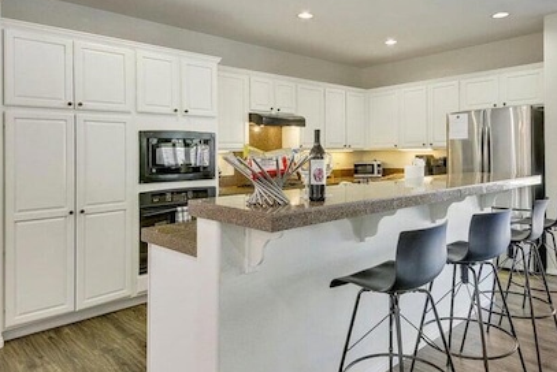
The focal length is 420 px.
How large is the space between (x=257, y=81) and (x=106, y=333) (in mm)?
2979

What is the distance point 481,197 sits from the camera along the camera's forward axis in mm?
3256

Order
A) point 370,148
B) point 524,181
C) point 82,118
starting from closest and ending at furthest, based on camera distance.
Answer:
point 524,181
point 82,118
point 370,148

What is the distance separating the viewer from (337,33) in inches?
186

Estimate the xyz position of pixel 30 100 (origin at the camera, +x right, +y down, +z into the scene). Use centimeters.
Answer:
(-180, -64, 319)

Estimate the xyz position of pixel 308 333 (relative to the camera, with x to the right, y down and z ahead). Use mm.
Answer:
(157, 724, 2155)

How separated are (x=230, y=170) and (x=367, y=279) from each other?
11.5 feet

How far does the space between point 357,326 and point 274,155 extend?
121cm

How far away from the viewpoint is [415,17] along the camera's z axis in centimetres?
408

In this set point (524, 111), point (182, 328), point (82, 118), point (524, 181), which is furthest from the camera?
point (524, 111)

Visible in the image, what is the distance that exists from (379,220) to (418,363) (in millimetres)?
1004

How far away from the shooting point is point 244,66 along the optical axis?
5.26m

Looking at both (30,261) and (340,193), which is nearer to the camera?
(340,193)

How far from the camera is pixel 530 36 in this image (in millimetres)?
4693

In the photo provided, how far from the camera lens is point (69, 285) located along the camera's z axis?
3.45 metres

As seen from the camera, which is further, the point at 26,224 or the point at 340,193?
the point at 26,224

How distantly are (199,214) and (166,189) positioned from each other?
2223mm

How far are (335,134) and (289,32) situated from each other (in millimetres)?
1653

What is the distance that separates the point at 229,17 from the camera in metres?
4.21

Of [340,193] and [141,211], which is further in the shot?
[141,211]

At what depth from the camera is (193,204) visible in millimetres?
1802

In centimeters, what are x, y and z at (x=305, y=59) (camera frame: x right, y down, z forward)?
(40, -184, 595)

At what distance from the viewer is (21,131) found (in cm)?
317
